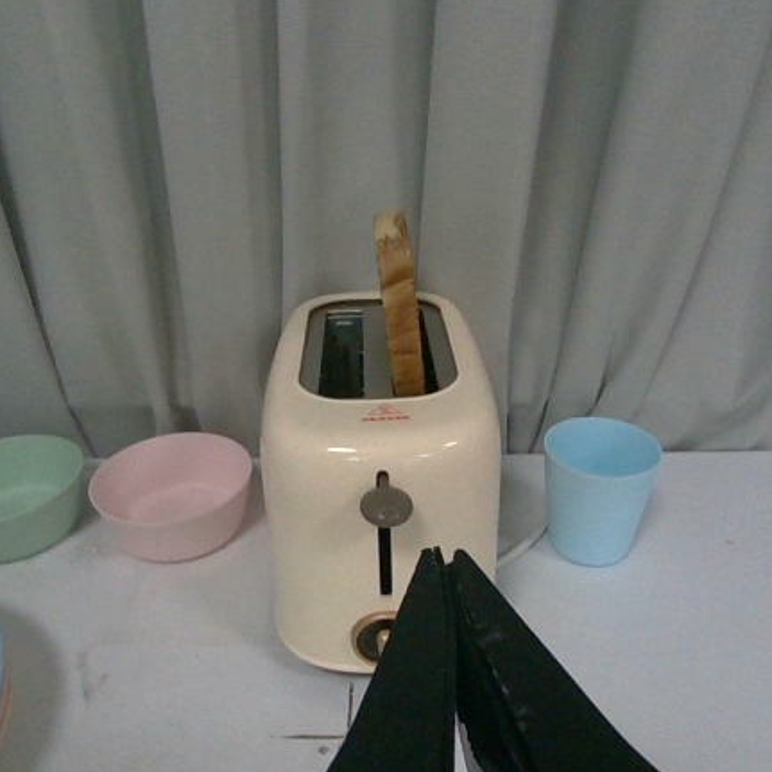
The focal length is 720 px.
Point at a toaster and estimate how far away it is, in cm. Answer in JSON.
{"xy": [375, 475], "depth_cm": 34.8}
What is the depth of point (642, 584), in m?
0.479
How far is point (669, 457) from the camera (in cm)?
60.8
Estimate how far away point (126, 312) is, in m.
0.536
